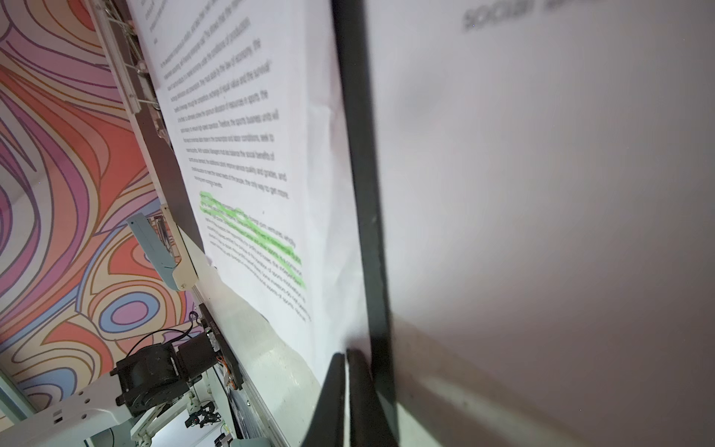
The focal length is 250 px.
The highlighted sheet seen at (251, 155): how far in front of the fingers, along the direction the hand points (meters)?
0.041 m more.
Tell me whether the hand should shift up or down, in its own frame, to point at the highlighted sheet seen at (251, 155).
You'd move up.
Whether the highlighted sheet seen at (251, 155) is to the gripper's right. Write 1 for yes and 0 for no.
0
